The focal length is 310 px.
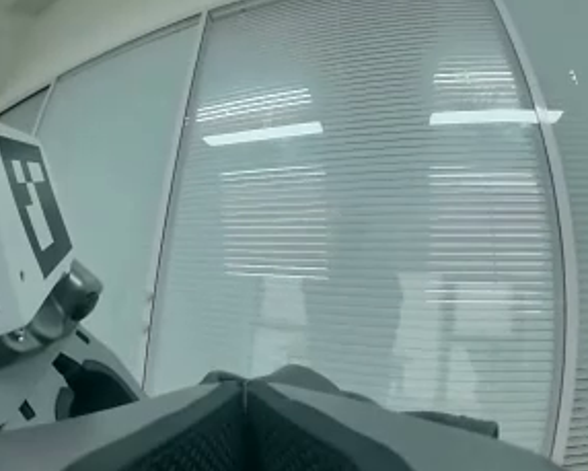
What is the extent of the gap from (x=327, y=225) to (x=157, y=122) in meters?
0.735

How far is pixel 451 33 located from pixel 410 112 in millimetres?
318

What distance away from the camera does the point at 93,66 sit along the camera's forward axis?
1256mm

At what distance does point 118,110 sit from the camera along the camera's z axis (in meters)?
1.106

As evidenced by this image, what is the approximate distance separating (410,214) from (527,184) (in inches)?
11.85

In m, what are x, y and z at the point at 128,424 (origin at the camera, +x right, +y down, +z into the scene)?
(-0.046, 0.056, 0.075)

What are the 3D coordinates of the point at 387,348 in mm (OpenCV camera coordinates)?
(218, 258, 695)

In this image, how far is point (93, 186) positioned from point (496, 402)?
141.5 centimetres

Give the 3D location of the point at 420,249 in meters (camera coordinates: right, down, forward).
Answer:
(0.298, 0.035, 0.722)

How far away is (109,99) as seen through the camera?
114.3cm

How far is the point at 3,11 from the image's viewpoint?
1.526 m

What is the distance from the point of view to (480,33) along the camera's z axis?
781 mm

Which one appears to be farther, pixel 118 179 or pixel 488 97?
pixel 118 179

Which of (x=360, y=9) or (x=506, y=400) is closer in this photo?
(x=506, y=400)

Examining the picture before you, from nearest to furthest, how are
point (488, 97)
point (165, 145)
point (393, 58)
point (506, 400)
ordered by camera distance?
point (506, 400), point (488, 97), point (393, 58), point (165, 145)

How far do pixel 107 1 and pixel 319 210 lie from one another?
1.938 m

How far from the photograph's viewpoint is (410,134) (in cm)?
78.5

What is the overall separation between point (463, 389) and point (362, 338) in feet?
0.838

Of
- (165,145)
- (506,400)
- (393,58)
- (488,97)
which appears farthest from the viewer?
(165,145)

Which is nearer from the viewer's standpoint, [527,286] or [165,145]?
[527,286]

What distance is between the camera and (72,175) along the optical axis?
3.576 feet

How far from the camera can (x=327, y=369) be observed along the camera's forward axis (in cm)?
71.7

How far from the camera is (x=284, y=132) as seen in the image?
2.899 ft
